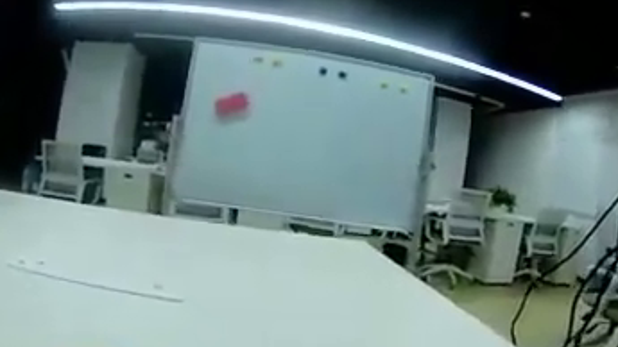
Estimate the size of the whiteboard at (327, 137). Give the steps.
Real size ~ 89.0 cm
Opposite edges: (182, 117), (426, 152)
Apparent size = sqrt((426 - 182)**2 + (152 - 117)**2) = 246 px
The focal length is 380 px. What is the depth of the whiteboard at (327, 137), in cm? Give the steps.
Distance = focal length * real size / apparent size = 380 * 89.0 / 246 = 137.5 cm
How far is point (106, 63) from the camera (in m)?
5.19
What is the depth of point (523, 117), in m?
5.33
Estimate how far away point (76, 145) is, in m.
2.92
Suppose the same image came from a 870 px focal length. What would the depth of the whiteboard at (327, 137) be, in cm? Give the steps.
Distance = focal length * real size / apparent size = 870 * 89.0 / 246 = 314.8 cm
